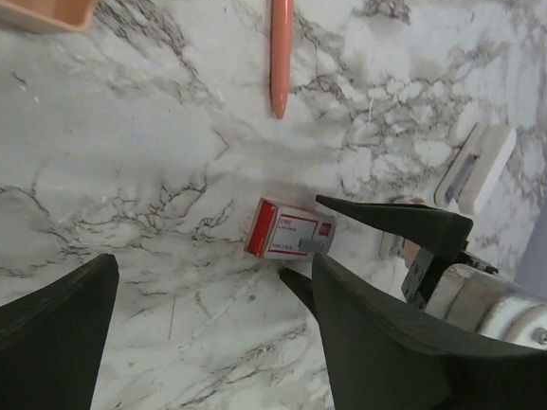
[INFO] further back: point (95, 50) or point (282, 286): Point (282, 286)
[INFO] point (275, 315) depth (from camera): 324 mm
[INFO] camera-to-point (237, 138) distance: 247 mm
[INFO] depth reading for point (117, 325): 226 mm
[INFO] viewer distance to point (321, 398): 417 mm
